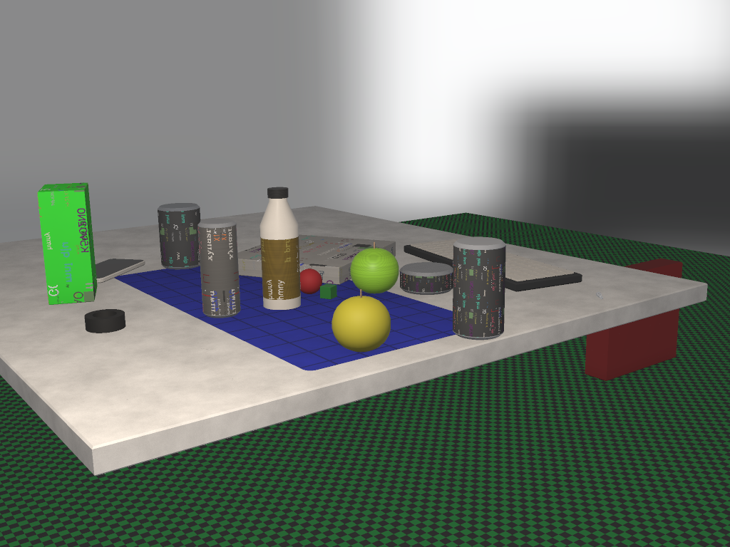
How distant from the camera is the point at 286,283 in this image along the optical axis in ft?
3.948

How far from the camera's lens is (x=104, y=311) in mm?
1148

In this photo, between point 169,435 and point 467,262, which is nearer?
point 169,435

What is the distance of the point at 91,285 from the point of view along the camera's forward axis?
1269 mm

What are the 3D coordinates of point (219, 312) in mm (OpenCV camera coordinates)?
(-204, 54, 1168)

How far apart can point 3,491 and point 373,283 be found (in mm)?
1735

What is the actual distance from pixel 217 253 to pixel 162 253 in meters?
0.377

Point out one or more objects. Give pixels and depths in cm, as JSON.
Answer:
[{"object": "cube", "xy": [328, 291], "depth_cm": 126.4}, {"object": "can", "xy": [179, 235], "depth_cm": 146.9}]

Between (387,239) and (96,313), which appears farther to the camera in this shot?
(387,239)

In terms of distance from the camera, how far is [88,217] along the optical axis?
1272 millimetres

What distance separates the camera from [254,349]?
1035 millimetres

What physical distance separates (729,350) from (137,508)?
8.488ft

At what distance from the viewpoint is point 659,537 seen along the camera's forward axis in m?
2.164

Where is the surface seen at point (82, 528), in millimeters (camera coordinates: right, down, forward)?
(-761, 688, 2249)

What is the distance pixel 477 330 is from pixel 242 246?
762 mm

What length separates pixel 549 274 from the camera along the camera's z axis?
133.1 cm

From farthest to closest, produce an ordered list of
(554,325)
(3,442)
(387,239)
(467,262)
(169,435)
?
(3,442), (387,239), (554,325), (467,262), (169,435)

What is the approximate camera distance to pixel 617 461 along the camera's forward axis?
102.24 inches
